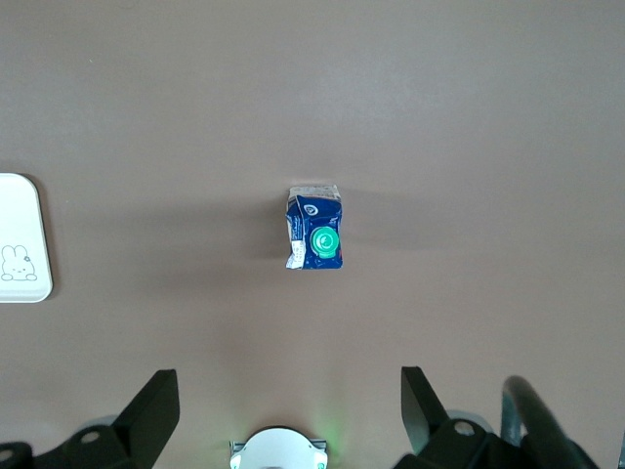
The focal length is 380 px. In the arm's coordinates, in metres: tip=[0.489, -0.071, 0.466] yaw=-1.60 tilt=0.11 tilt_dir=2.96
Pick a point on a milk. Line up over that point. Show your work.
Milk: pixel (314, 241)
Going straight down, the gripper lands at: (306, 233)
Gap right in the picture: about 0.009 m
Gap up in the picture: about -0.009 m
Picture right, in the arm's axes = (cos(yaw), sin(yaw)) = (cos(-1.60), sin(-1.60)) = (-0.029, -1.000)
Picture up, in the arm's axes = (-sin(yaw), cos(yaw)) = (1.000, -0.029)
Move = gap right * picture right + gap up * picture up = 0.009 * (-0.029, -1.000) + (-0.009) * (1.000, -0.029) = (-0.009, -0.009) m
Target = tip + move = (0.489, -0.071) + (-0.009, -0.009) = (0.480, -0.080) m
Length of the move = sqrt((-0.009)^2 + (-0.009)^2) = 0.013 m
Lined up before the move (within 0.02 m)? 0.013 < 0.02, so yes
